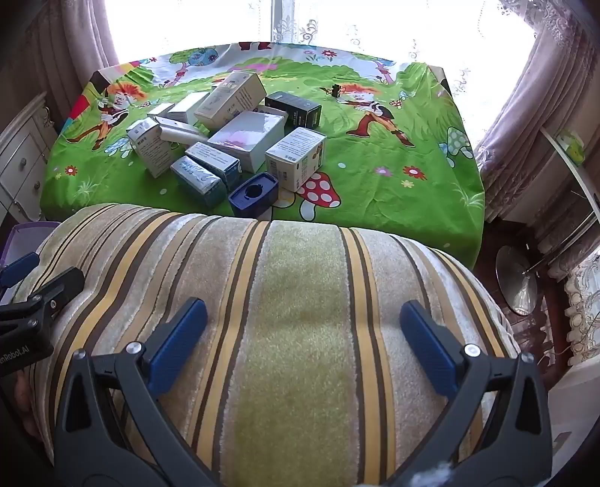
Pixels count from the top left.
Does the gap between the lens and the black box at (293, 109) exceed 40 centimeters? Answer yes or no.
no
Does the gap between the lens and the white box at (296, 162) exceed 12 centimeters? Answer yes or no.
yes
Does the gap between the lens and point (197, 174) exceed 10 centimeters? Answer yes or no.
yes
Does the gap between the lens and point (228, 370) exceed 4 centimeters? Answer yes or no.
yes
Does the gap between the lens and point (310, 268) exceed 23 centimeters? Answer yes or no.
no
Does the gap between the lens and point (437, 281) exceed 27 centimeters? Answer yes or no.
no
